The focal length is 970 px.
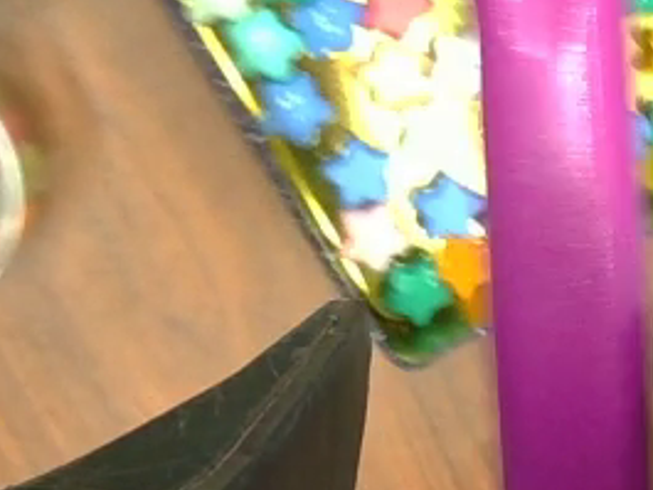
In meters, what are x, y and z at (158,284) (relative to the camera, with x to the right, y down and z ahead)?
(-0.055, 0.013, 0.345)

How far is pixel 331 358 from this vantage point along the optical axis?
0.401 ft

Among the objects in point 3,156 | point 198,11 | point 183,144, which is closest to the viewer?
point 3,156

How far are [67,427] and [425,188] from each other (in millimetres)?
146

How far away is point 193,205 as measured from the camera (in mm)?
339

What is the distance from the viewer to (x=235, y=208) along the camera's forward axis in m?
0.341

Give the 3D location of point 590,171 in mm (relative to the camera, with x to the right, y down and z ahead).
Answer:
(35, -10, 126)

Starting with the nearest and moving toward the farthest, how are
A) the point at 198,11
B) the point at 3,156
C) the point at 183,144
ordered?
the point at 3,156 → the point at 198,11 → the point at 183,144

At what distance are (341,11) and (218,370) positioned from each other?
0.132 m

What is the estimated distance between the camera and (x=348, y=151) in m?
0.321

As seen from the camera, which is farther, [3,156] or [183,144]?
[183,144]

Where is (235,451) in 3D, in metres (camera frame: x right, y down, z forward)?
(-0.008, 0.019, 0.093)

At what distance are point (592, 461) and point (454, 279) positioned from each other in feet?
0.667

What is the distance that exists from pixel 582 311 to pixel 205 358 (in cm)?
23.7

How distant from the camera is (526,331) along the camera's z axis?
0.132 meters

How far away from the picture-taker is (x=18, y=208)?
0.956 feet

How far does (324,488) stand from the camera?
4.63 inches

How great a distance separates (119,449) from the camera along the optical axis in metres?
0.096

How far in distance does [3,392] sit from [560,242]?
10.40 inches

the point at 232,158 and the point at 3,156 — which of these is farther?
the point at 232,158

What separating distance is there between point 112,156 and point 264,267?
2.43 inches

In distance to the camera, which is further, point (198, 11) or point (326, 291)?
point (326, 291)

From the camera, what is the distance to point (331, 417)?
0.122 meters
